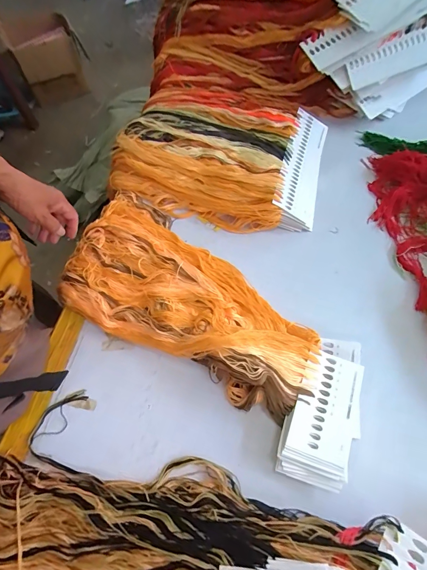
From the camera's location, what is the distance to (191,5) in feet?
2.431

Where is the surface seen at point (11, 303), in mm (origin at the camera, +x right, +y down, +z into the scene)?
(-208, 19, 333)

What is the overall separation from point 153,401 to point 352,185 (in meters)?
0.535

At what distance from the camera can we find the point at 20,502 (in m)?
0.381

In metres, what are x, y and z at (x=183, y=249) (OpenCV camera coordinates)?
(-0.051, -0.061, 0.557)

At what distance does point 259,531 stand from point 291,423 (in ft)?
0.395

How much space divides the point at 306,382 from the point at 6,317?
0.356 m

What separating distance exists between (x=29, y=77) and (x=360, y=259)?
6.680ft

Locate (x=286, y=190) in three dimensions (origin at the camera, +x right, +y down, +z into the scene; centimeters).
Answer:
(12.9, -16.6, 57.2)

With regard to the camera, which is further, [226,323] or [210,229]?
[210,229]

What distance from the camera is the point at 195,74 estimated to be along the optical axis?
2.448 feet

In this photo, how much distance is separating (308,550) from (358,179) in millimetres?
599

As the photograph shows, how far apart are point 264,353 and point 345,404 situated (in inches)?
4.79

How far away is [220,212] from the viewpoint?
1.928 ft

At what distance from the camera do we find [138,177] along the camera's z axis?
623mm

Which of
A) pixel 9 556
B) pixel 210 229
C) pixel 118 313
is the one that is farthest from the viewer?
pixel 210 229

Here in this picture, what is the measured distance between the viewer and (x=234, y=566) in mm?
335

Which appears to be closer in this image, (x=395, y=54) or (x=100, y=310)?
(x=100, y=310)

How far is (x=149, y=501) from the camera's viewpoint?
1.281ft

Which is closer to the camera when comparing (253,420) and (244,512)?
(244,512)

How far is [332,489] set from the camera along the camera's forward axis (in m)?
0.391

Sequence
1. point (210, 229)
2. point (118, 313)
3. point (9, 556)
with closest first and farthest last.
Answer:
point (9, 556) → point (118, 313) → point (210, 229)

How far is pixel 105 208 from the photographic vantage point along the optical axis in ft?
2.006
